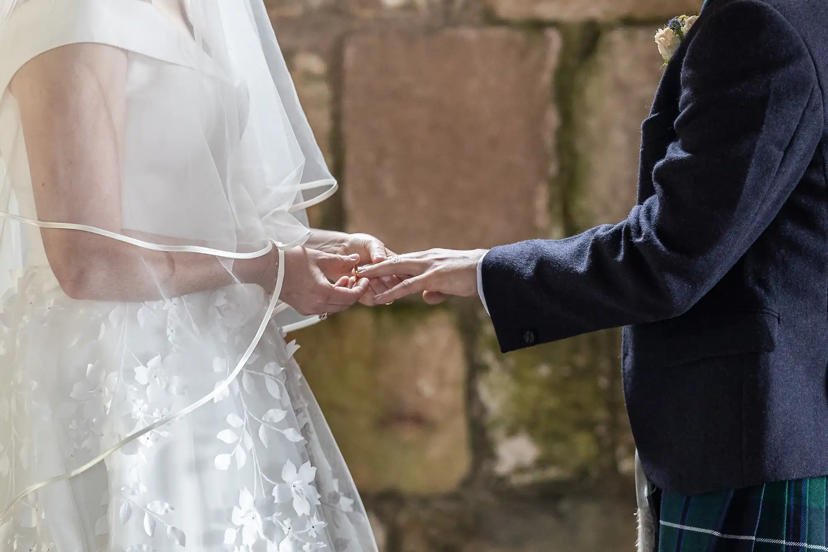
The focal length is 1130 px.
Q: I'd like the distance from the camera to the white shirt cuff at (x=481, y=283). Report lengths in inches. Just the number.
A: 57.6
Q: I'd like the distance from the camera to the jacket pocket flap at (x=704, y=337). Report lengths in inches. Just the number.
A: 54.0
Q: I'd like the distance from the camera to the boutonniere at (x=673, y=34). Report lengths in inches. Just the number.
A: 57.9
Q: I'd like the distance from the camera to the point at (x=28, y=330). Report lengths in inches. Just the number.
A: 52.8
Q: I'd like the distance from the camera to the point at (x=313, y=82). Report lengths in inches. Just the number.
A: 76.7
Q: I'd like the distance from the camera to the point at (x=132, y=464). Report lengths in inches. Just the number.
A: 50.4
